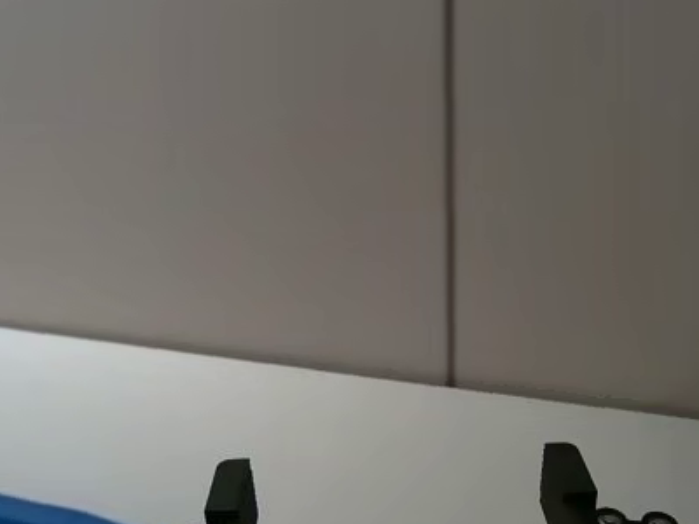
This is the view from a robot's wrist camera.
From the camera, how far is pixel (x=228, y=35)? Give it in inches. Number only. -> 19.6
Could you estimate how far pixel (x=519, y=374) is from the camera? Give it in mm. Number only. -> 546
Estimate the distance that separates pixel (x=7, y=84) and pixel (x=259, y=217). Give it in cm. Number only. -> 23.9
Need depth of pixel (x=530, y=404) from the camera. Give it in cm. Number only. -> 54.0
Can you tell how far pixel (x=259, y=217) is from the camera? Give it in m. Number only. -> 0.563
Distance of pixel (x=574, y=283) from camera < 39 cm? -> no
